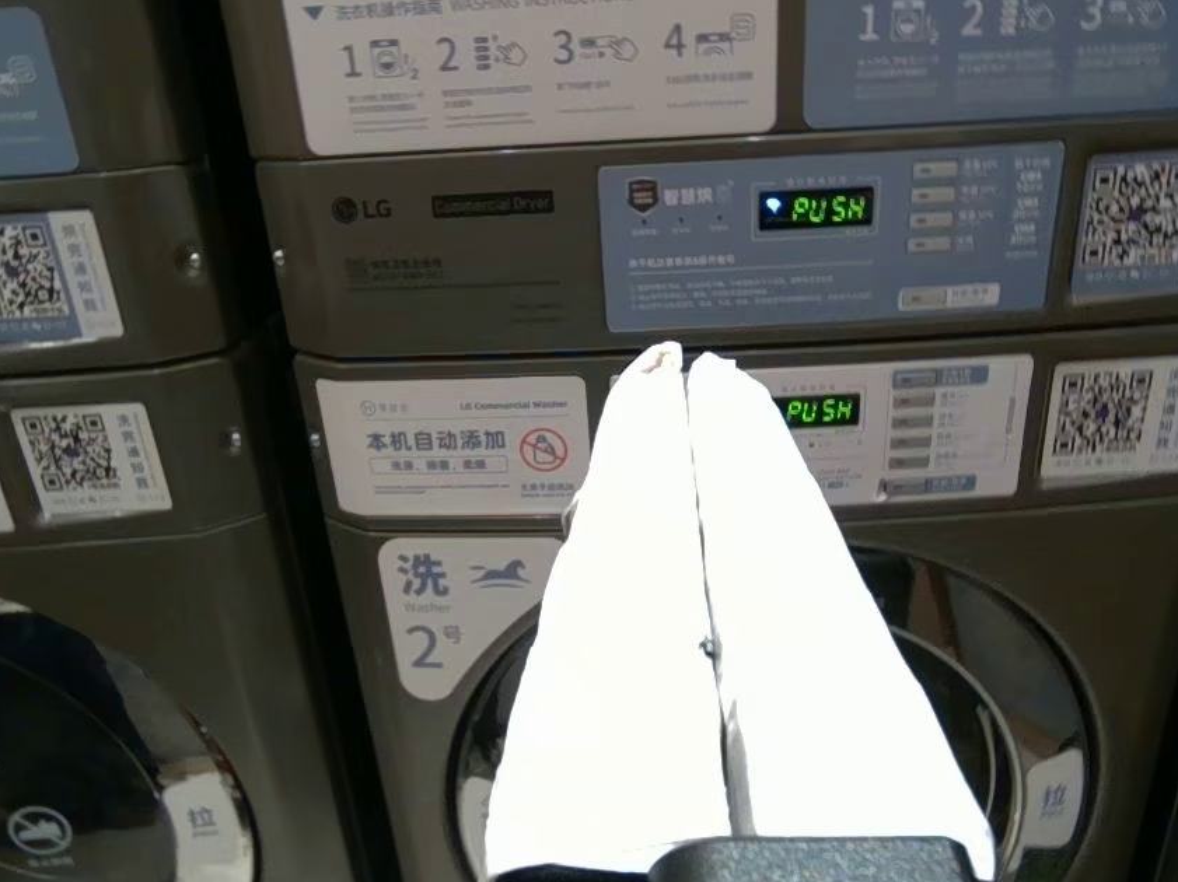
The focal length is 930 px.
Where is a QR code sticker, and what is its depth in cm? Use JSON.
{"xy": [4, 249], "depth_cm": 60.5}
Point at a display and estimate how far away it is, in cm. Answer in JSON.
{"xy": [789, 207], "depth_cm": 56.9}
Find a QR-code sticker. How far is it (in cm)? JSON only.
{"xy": [86, 443], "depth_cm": 66.3}
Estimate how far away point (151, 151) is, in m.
0.596
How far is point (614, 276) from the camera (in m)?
0.589
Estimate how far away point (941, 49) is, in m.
0.531
